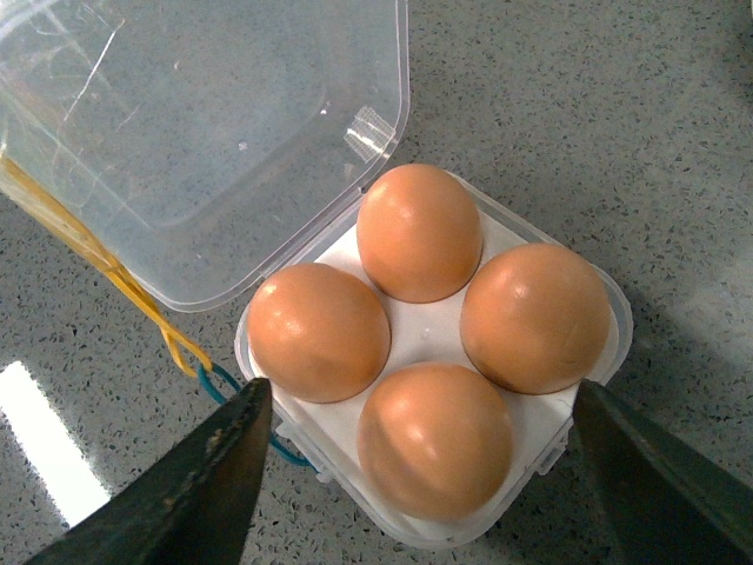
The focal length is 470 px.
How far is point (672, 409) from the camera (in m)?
0.17
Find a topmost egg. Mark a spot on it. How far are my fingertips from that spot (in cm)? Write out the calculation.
Where the fingertips would meet: pixel (413, 393), depth ≈ 10.0 cm
Topmost egg: pixel (419, 223), depth ≈ 14.4 cm
Forward = object depth − fingertip depth = 14.4 − 10.0 = 4.4 cm
Right of the fingertips ≈ 0.5 cm
Down from the fingertips ≈ -4.2 cm
Straight-line distance = √(forward² + right² + down²) = √(4.4² + 0.5² + (-4.2)²) = 6.1 cm
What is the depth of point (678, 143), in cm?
21.4
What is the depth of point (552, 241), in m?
0.15
